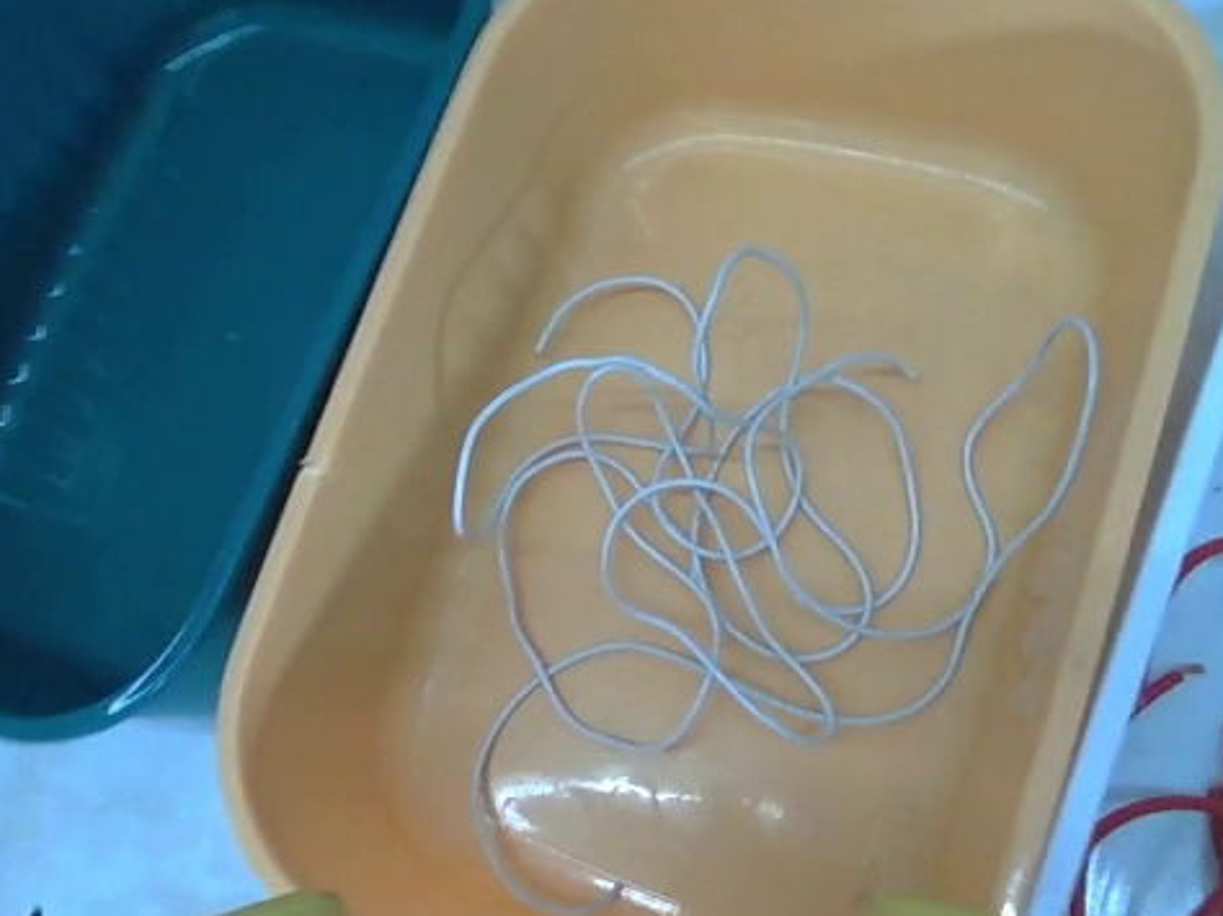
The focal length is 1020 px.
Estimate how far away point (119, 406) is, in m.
0.32
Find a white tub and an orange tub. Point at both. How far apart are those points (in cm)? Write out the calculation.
White tub: at (1213, 445), depth ~ 18.0 cm
Orange tub: at (323, 705), depth ~ 24.2 cm
Offset in the image plane ~ 18.4 cm
Depth offset = 24.2 - 18.0 = 6.2 cm
Total distance = sqrt(offset in the image plane**2 + depth offset**2) = sqrt(18.4**2 + 6.2**2) = 19.4 cm
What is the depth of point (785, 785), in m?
0.24
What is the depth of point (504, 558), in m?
0.27
